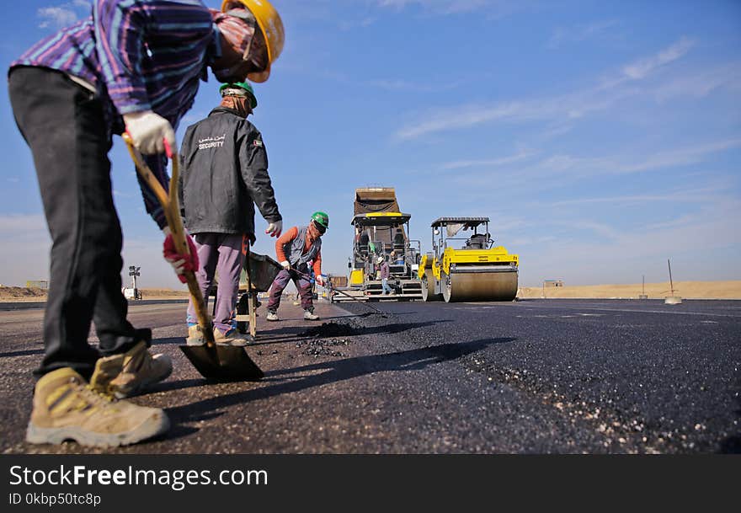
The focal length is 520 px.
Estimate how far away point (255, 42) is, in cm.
201.3
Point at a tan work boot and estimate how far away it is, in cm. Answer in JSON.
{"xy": [88, 414], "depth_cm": 138.7}
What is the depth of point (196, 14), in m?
1.69
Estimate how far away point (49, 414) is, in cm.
137.1
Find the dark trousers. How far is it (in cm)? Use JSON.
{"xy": [74, 219], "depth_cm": 144.7}
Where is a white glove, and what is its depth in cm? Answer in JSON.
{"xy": [150, 132], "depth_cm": 148.3}
